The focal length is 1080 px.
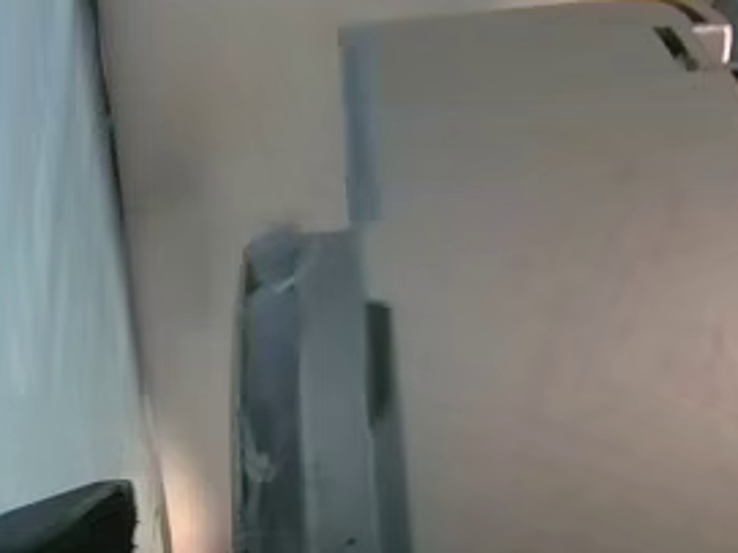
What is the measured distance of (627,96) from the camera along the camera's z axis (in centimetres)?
8.8

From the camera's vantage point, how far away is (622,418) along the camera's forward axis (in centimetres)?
7.2

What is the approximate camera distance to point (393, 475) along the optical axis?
7.2 centimetres

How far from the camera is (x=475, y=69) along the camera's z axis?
92 mm

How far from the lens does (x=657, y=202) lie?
81 millimetres

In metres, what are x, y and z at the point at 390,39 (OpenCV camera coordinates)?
(0.002, -0.021, 0.097)

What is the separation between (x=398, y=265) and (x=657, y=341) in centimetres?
1.9

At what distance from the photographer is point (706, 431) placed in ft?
0.239

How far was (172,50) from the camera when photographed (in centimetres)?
76.7

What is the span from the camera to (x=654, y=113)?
0.087 metres

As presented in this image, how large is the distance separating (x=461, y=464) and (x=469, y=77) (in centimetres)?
3.5

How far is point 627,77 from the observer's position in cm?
9.0

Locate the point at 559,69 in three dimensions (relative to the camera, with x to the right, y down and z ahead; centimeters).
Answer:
(1.6, -1.7, 9.2)

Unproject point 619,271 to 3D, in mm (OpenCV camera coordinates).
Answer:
(18, 0, 77)

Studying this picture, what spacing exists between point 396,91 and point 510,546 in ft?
0.130
